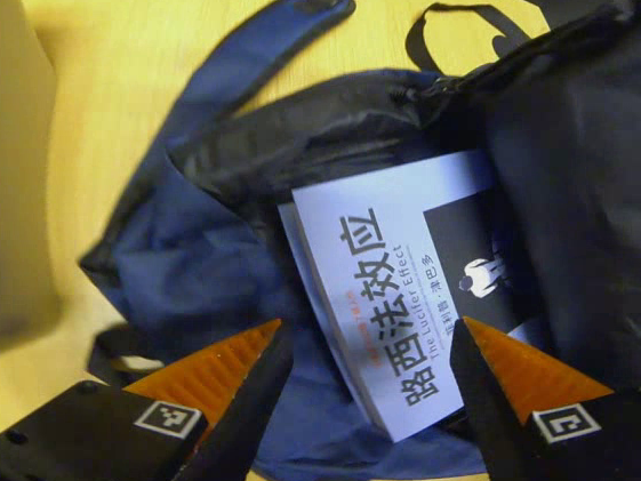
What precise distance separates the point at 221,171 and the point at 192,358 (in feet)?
0.380

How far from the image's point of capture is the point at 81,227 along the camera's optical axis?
0.209m

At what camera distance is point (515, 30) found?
35.3 centimetres

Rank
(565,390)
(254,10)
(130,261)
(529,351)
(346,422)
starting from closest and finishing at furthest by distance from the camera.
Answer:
(565,390) → (529,351) → (130,261) → (346,422) → (254,10)

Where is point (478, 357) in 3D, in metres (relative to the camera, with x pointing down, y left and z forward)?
(0.051, -0.054, 0.118)

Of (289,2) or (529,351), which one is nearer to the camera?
(529,351)

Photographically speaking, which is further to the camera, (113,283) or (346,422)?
(346,422)

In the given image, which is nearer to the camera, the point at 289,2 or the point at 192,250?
the point at 192,250

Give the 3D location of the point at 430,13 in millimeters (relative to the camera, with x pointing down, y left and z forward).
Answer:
(-284, -114, 313)

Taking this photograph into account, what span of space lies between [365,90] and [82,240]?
0.223m

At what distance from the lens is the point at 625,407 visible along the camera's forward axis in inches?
2.28

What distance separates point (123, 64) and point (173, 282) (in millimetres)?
189

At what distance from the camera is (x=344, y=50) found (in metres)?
0.277

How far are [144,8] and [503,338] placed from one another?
0.358m

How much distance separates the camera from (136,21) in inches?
8.67

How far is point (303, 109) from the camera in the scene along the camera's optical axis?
206 mm

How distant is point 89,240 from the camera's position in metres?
0.210

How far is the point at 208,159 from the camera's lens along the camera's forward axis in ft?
0.636

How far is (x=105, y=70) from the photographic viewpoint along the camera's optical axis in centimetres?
21.4

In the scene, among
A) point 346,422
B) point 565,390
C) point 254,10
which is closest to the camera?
point 565,390

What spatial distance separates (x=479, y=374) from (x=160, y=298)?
0.518ft

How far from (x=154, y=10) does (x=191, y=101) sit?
0.119m

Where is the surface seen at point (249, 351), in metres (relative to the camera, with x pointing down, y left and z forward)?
(0.049, 0.028, 0.133)
